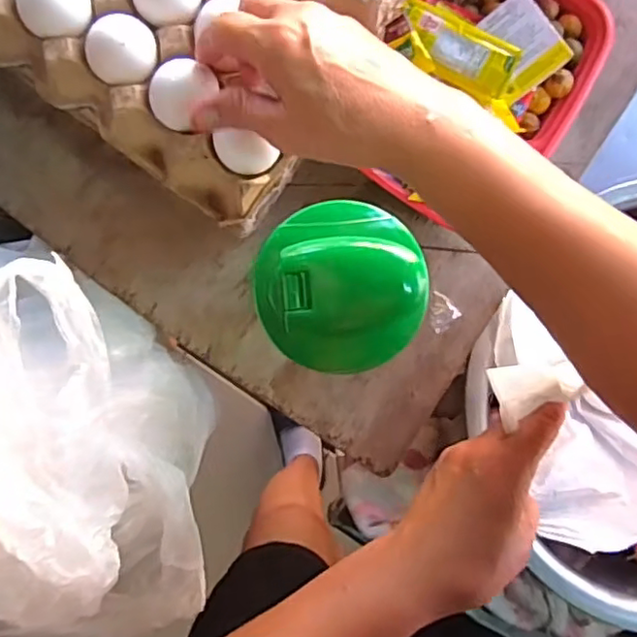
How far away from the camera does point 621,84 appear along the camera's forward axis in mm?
488

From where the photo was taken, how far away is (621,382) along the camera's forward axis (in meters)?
0.33

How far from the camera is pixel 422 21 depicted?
0.42 metres

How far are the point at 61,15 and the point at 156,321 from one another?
0.22 metres

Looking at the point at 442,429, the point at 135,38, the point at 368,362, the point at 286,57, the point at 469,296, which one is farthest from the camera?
the point at 442,429

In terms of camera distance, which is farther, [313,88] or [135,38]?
[135,38]

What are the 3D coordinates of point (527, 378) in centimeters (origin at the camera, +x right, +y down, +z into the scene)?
(13.5, 3.5, 39.8)

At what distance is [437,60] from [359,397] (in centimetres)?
26.0

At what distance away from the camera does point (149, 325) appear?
1.593ft

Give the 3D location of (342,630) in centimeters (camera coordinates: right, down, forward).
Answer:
(1.5, 16.6, 36.8)

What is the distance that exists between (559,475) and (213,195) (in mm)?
314

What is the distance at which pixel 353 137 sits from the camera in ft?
1.00

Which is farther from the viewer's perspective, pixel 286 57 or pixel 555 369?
pixel 555 369

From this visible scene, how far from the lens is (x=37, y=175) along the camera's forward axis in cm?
48.0

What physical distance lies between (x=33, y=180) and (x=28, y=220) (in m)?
0.03

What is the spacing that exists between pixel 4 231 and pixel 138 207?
0.338 ft

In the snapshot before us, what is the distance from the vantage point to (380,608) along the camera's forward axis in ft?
1.21

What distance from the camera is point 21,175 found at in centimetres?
47.9

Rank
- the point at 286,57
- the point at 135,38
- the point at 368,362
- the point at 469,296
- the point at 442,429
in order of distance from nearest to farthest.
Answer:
the point at 368,362 → the point at 286,57 → the point at 135,38 → the point at 469,296 → the point at 442,429

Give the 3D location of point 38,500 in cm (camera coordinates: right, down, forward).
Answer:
(-12.2, 7.7, 29.7)

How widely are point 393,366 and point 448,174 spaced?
21.9 centimetres

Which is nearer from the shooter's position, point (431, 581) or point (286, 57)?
point (286, 57)

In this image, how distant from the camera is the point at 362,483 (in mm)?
630
